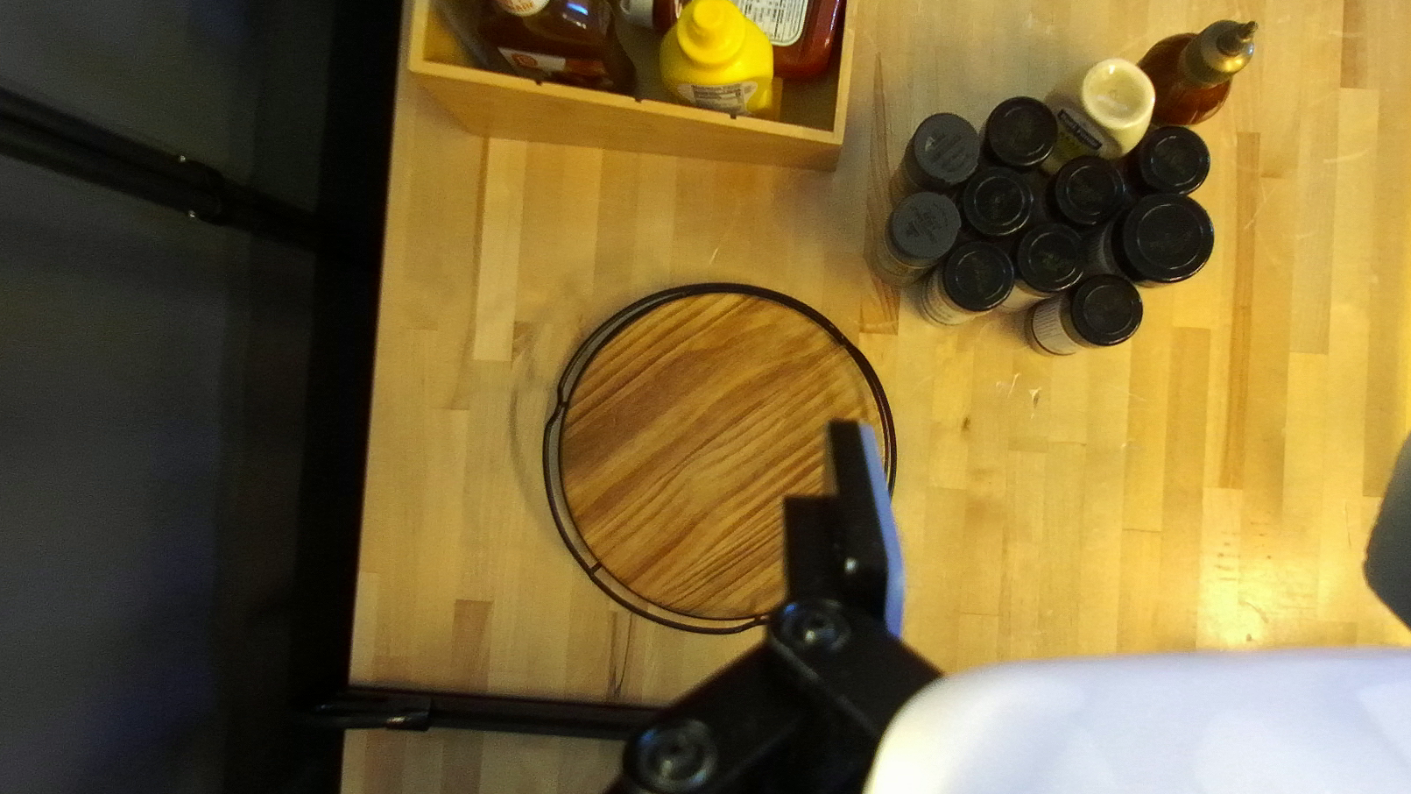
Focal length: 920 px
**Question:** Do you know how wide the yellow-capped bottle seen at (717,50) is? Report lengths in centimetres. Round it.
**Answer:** Something like 7cm.

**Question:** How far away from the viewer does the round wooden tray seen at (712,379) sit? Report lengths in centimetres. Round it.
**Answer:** It's 65cm away.

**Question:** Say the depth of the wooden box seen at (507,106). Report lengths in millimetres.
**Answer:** Estimated at 606mm.

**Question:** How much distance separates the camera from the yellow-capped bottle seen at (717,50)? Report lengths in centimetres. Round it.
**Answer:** Depth: 55cm.

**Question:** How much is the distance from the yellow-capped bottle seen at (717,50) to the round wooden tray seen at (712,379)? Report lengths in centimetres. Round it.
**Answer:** They're about 22cm apart.

